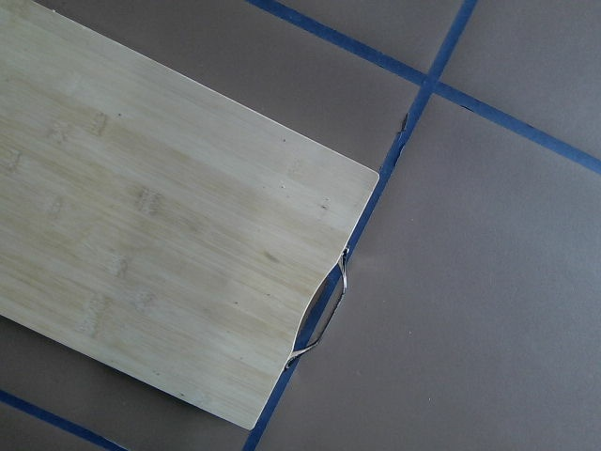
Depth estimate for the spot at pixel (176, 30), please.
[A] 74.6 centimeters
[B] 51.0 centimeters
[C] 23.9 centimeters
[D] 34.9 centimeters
[D]
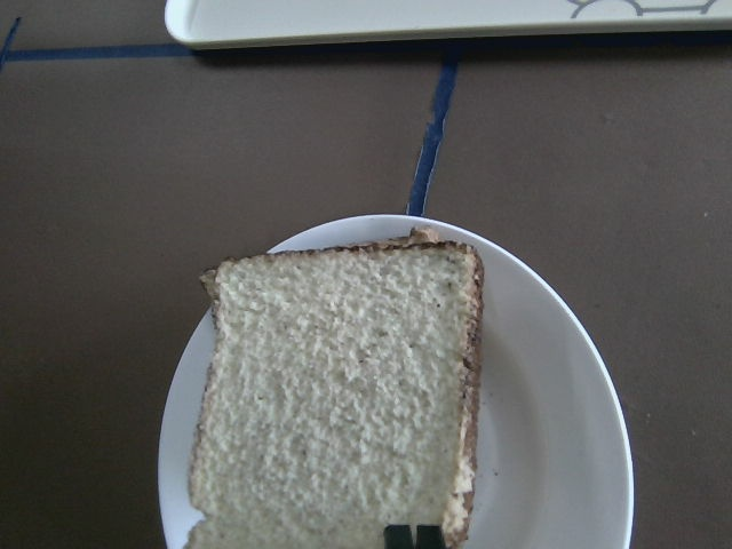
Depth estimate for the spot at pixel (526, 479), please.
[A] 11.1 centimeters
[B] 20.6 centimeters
[B]
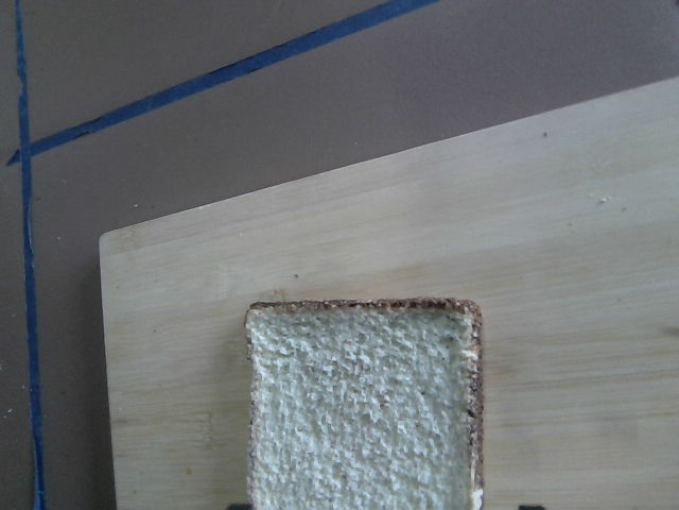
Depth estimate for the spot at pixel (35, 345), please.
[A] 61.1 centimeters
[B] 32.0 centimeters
[B]
